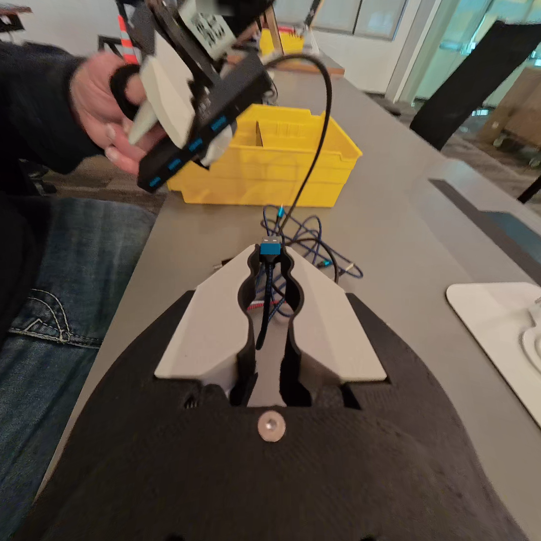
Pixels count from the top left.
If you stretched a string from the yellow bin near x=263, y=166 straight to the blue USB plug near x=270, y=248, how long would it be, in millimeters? 247
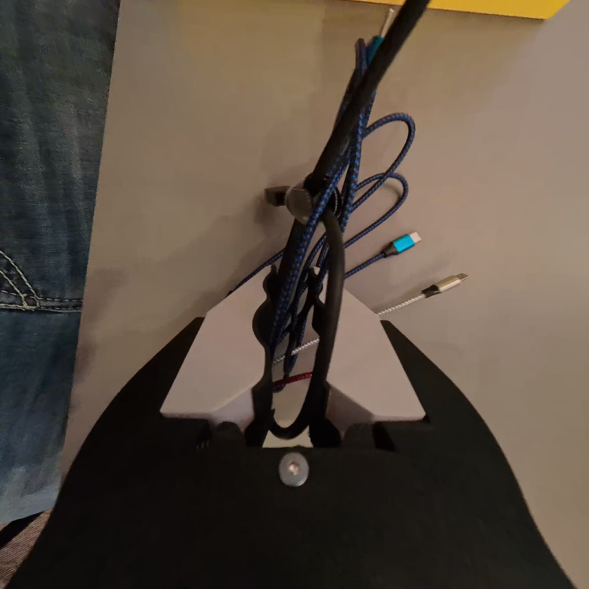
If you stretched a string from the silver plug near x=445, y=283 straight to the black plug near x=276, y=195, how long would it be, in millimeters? 127
